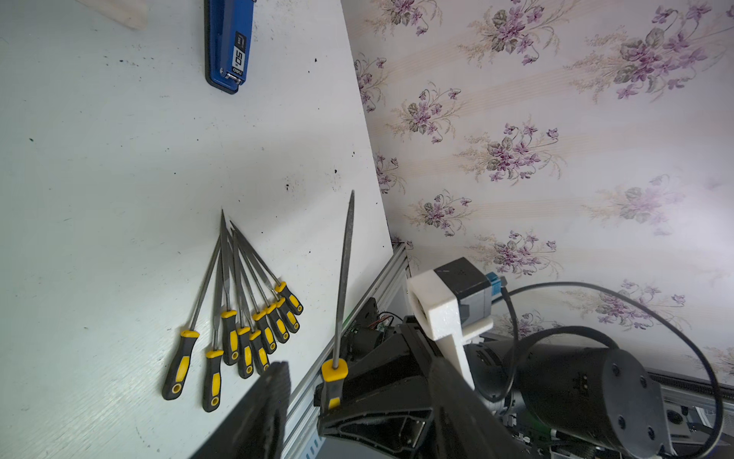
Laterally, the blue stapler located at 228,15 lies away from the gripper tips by 0.15 meters to the left.
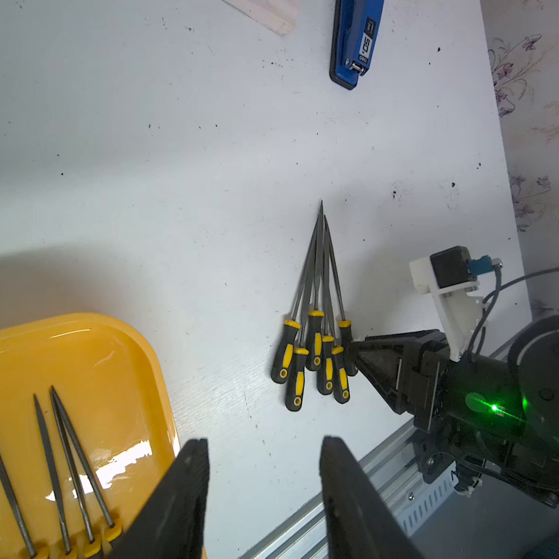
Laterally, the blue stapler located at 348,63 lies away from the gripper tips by 0.09 meters to the right.
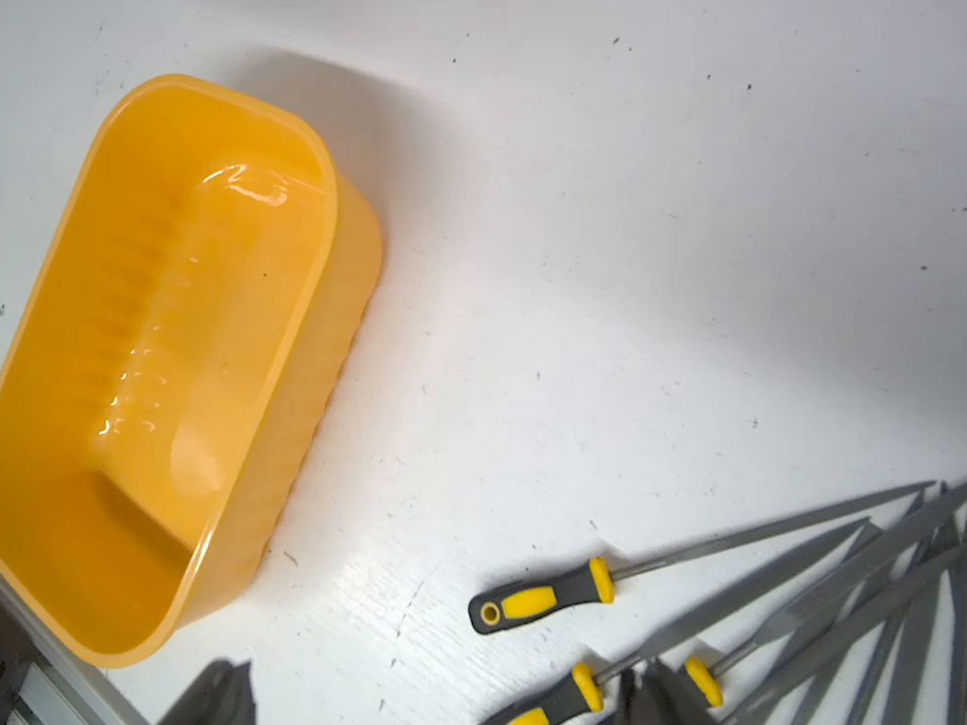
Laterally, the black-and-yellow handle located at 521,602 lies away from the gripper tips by 0.04 meters to the right.
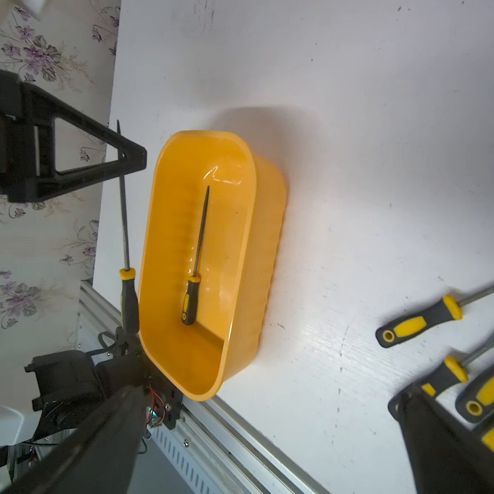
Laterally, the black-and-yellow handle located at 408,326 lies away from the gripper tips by 0.10 meters to the right.
